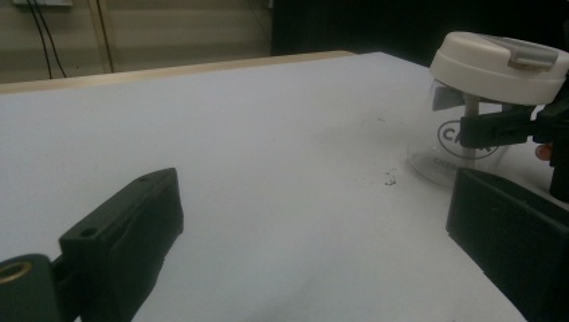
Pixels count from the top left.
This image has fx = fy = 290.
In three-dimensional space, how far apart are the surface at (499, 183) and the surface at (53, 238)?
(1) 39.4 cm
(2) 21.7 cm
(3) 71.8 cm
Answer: (2) 21.7 cm
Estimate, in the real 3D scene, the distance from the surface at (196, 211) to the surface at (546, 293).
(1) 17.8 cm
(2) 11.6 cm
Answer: (1) 17.8 cm
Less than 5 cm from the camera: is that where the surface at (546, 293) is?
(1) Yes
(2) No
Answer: (2) No
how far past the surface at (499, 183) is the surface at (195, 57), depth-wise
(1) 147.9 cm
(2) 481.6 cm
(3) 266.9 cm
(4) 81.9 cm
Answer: (1) 147.9 cm
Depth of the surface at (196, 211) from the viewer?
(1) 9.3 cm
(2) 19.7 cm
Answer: (2) 19.7 cm
